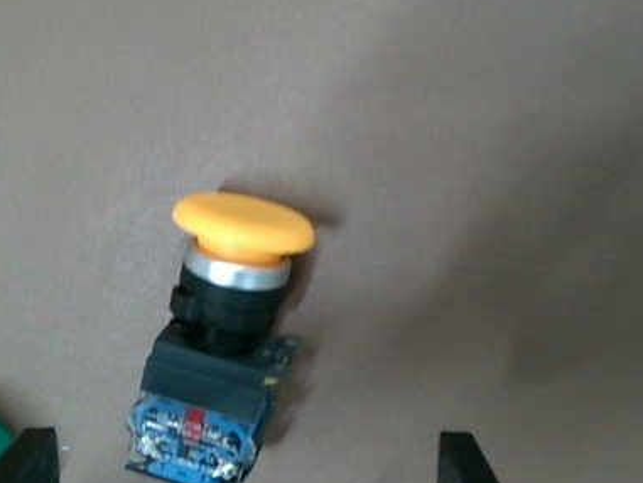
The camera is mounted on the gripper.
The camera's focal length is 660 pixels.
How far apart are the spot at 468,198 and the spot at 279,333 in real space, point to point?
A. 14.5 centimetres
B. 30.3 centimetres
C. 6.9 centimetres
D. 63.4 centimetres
C
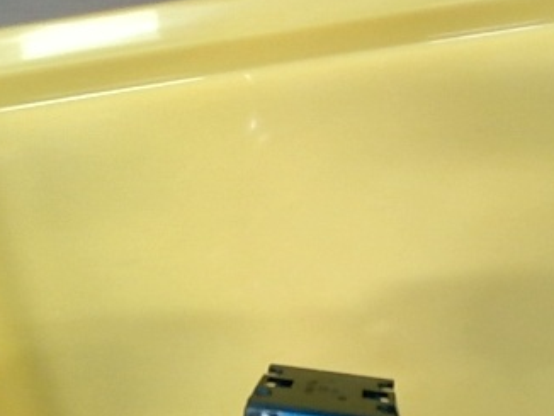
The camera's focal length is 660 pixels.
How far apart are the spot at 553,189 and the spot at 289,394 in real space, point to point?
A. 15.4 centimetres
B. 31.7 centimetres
A
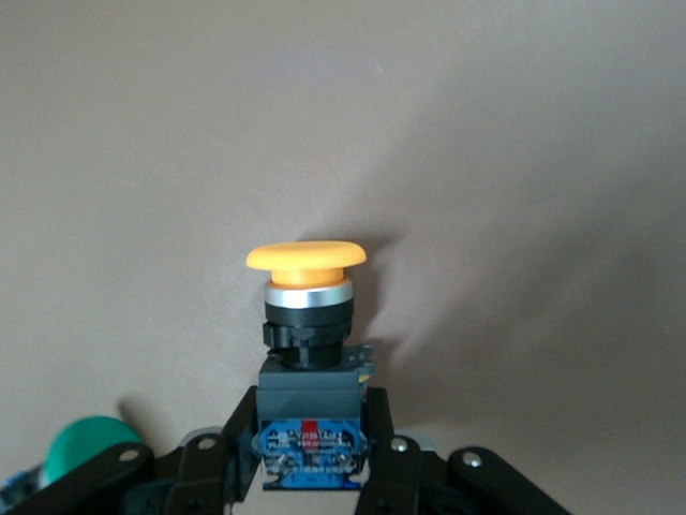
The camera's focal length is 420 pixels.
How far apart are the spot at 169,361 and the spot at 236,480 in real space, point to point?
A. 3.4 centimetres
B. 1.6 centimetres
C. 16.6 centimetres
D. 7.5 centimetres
D
